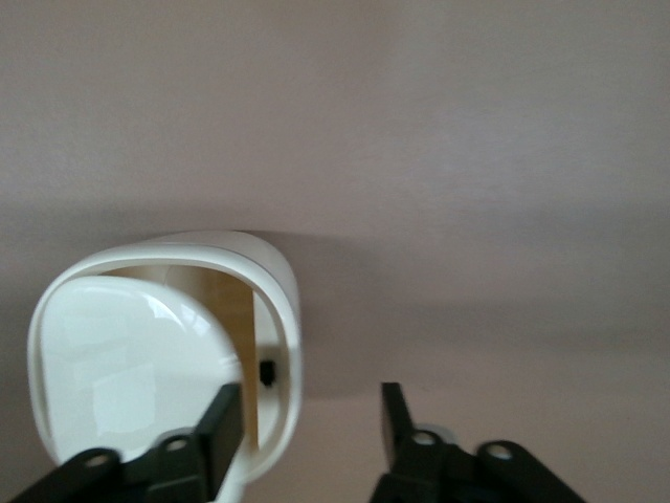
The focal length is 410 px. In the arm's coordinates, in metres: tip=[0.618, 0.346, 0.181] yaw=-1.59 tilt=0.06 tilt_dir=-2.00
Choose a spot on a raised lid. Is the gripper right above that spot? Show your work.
Raised lid: pixel (126, 367)
Where the gripper would land: (317, 283)
Gap right in the image ≈ -0.092 m
Gap up in the image ≈ -0.007 m
Image right, in the arm's axes = (cos(yaw), sin(yaw)) = (cos(-1.59), sin(-1.59)) = (-0.019, -1.000)
Image up, in the arm's axes = (-sin(yaw), cos(yaw)) = (1.000, -0.019)
Move = gap right × image right + gap up × image up = -0.092 × (-0.019, -1.000) + (-0.007) × (1.000, -0.019) = (-0.005, 0.092) m
New position = tip + move = (0.618, 0.346) + (-0.005, 0.092) = (0.613, 0.438) m
Distance to move = √((-0.005)² + 0.092²) = 0.092 m
Lined up (within 0.02 m)? 0.092 ≥ 0.02, so no
